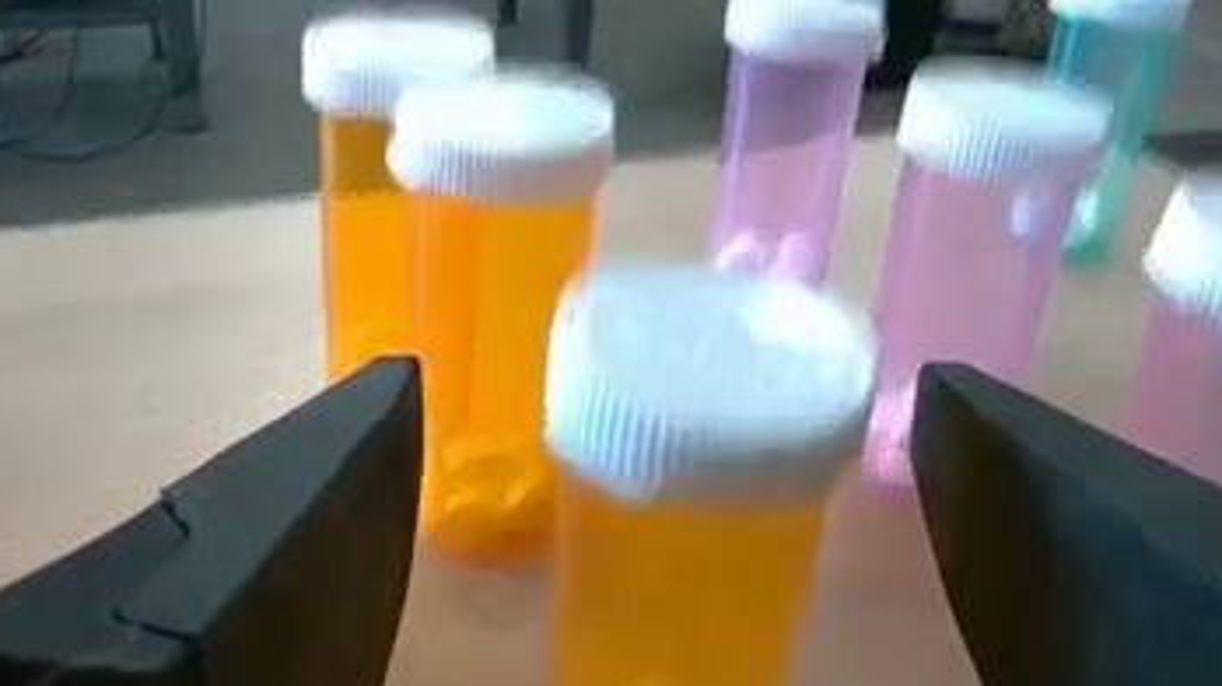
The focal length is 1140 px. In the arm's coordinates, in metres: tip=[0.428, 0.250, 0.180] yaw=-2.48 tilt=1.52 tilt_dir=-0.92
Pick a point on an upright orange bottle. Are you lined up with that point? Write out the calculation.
Upright orange bottle: at (681, 544)
Going straight down, the gripper lands at: (693, 417)
Error right in the picture ≈ -0.003 m
Error up in the picture ≈ -0.024 m
Picture right, in the arm's axes = (cos(yaw), sin(yaw)) = (cos(-2.48), sin(-2.48)) = (-0.789, -0.614)
Picture up, in the arm's axes = (-sin(yaw), cos(yaw)) = (0.614, -0.789)
Move = error right × picture right + error up × picture up = -0.003 × (-0.789, -0.614) + (-0.024) × (0.614, -0.789) = (-0.012, 0.021) m
Target = tip + move = (0.428, 0.250) + (-0.012, 0.021) = (0.416, 0.271) m
Distance to move = √((-0.012)² + 0.021²) = 0.024 m
Lined up (within 0.02 m)? 0.024 ≥ 0.02, so no
